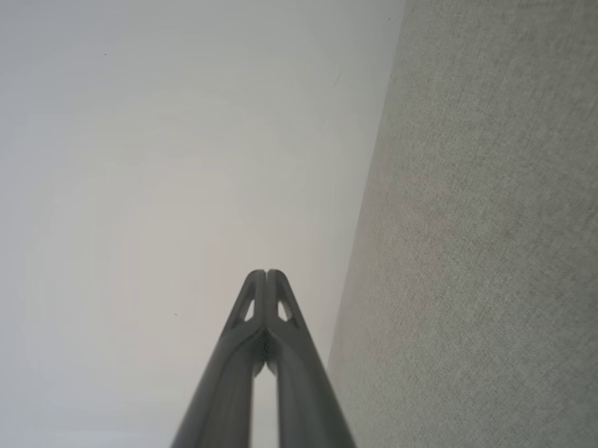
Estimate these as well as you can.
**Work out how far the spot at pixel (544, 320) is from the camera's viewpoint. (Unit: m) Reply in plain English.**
The distance between the lens and the spot at pixel (544, 320) is 0.154 m.

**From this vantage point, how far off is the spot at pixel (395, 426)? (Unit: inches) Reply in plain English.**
The spot at pixel (395, 426) lies at roughly 10.8 in from the camera.

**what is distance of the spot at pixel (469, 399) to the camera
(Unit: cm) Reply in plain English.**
Relative to the camera, the spot at pixel (469, 399) sits at a depth of 19.3 cm.

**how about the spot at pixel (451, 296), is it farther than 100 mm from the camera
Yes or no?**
Yes.

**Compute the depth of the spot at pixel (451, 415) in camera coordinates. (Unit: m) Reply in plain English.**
Measured from the camera, the spot at pixel (451, 415) is 0.206 m away.

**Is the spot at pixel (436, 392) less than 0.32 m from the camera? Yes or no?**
Yes.

